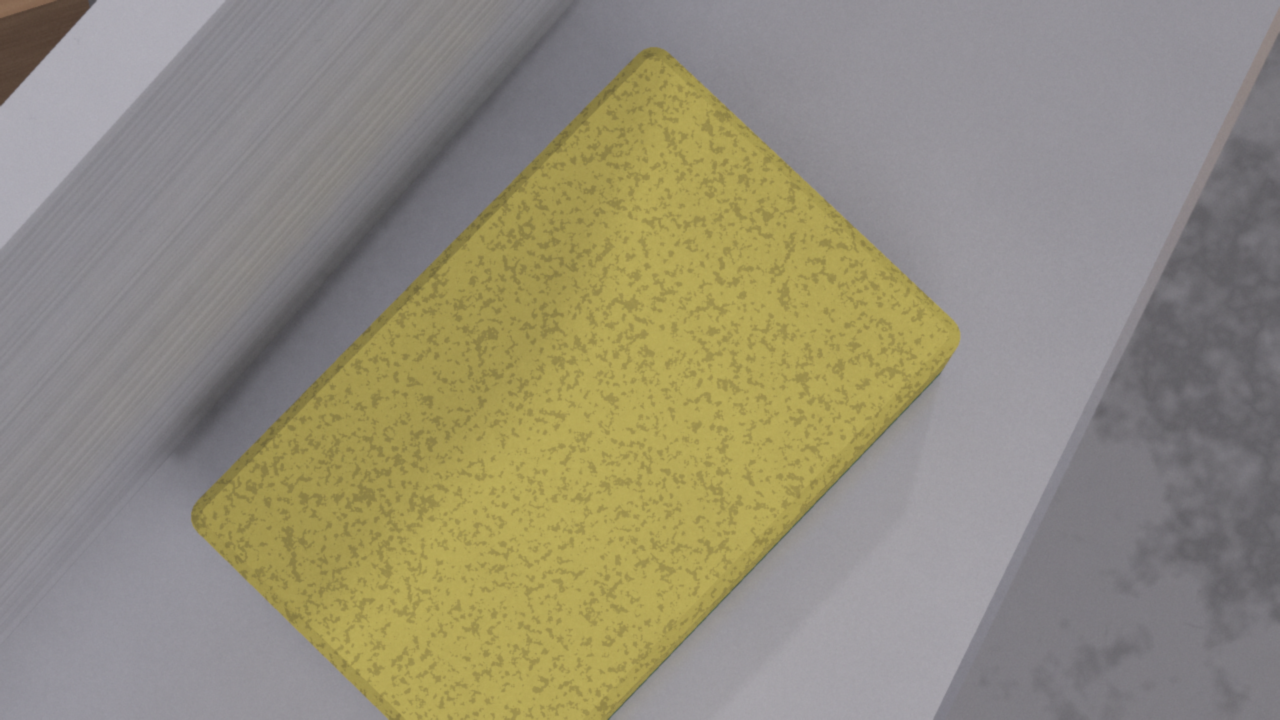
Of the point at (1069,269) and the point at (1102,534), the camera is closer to the point at (1069,269).
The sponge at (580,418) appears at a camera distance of 52.2 centimeters.
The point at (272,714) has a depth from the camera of 54.8 centimeters.
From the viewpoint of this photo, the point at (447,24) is 49.7 centimeters away.
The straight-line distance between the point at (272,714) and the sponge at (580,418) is 7.7 centimeters.
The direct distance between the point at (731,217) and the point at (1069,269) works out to 6.7 centimeters.
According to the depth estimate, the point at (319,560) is 51.9 centimeters from the camera.
